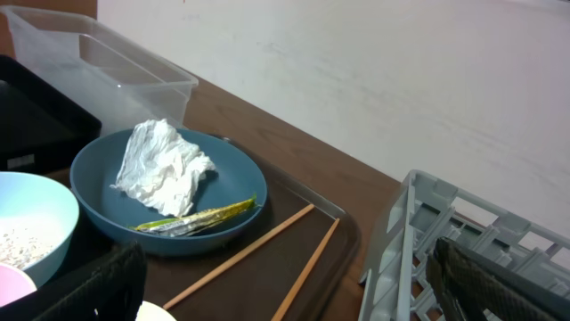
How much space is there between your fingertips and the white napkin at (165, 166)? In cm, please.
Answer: 29.7 cm.
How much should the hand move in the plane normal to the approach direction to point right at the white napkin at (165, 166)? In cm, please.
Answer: Left by 14.5 cm and down by 8.3 cm.
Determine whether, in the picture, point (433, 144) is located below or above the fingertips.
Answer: Above.
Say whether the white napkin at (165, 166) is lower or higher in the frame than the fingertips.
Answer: Higher.
